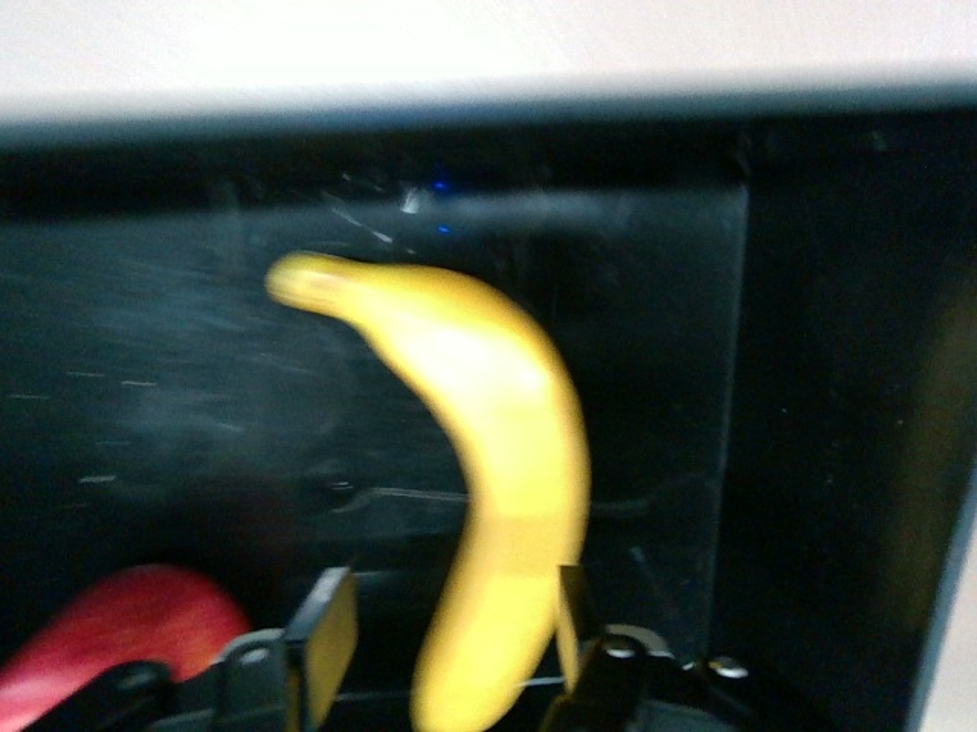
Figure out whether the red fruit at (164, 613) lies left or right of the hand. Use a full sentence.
Relative to the gripper, the red fruit at (164, 613) is on the left.
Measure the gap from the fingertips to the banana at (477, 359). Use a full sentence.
The distance separating the banana at (477, 359) from the fingertips is 2.6 in.
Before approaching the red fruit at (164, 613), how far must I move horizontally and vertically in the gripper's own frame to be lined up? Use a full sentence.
The sideways and vertical offset from the gripper's axis to the red fruit at (164, 613) is 4.0 in left and 0.9 in down.
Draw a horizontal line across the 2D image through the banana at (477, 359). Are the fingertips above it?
No.
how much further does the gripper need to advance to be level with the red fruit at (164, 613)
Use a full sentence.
Along the tool axis, the red fruit at (164, 613) sits beyond the tool tip by 1.3 in.
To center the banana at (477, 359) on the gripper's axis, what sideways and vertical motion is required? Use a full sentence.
To line the gripper up with the banana at (477, 359) in its own frame, it should move 0.2 in right and 2.6 in up.
